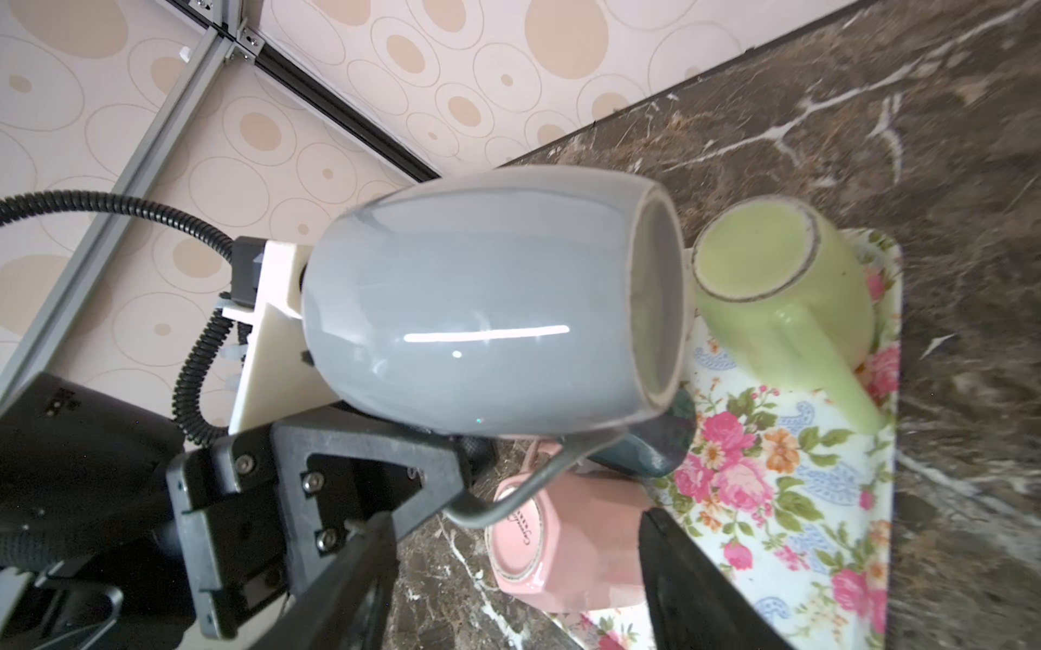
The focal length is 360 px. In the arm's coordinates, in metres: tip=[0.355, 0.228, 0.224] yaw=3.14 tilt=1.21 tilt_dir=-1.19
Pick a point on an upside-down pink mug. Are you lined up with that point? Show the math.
Upside-down pink mug: pixel (575, 546)
Going straight down, the gripper lands at: (757, 554)
Gap right in the picture ~ -0.062 m
Gap up in the picture ~ 0.004 m
Picture right, in the arm's axes = (cos(yaw), sin(yaw)) = (cos(3.14), sin(3.14)) = (-1.000, 0.002)
Picture up, in the arm's axes = (-sin(yaw), cos(yaw)) = (-0.002, -1.000)
Move = gap right * picture right + gap up * picture up = -0.062 * (-1.000, 0.002) + 0.004 * (-0.002, -1.000) = (0.062, -0.004) m
Target = tip + move = (0.355, 0.228) + (0.062, -0.004) = (0.417, 0.224) m
Distance to move = sqrt(0.062**2 + (-0.004)**2) = 0.062 m
Lined up (within 0.02 m)? 0.062 >= 0.02, so no
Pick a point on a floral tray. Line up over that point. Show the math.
Floral tray: pixel (816, 478)
Going straight down, the gripper lands at: (757, 554)
Gap right in the picture ~ 0.044 m
Gap up in the picture ~ 0.034 m
Picture right, in the arm's axes = (cos(yaw), sin(yaw)) = (cos(3.14), sin(3.14)) = (-1.000, 0.002)
Picture up, in the arm's axes = (-sin(yaw), cos(yaw)) = (-0.002, -1.000)
Move = gap right * picture right + gap up * picture up = 0.044 * (-1.000, 0.002) + 0.034 * (-0.002, -1.000) = (-0.044, -0.034) m
Target = tip + move = (0.355, 0.228) + (-0.044, -0.034) = (0.311, 0.194) m
Distance to move = sqrt((-0.044)**2 + (-0.034)**2) = 0.056 m
Lined up before the move (within 0.02 m)? 0.056 >= 0.02, so no
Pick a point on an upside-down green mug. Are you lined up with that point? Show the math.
Upside-down green mug: pixel (782, 298)
Going straight down, the gripper lands at: (757, 554)
Gap right in the picture ~ 0.069 m
Gap up in the picture ~ 0.089 m
Picture right, in the arm's axes = (cos(yaw), sin(yaw)) = (cos(3.14), sin(3.14)) = (-1.000, 0.002)
Picture up, in the arm's axes = (-sin(yaw), cos(yaw)) = (-0.002, -1.000)
Move = gap right * picture right + gap up * picture up = 0.069 * (-1.000, 0.002) + 0.089 * (-0.002, -1.000) = (-0.069, -0.089) m
Target = tip + move = (0.355, 0.228) + (-0.069, -0.089) = (0.286, 0.139) m
Distance to move = sqrt((-0.069)**2 + (-0.089)**2) = 0.113 m
Lined up (within 0.02 m)? 0.113 >= 0.02, so no
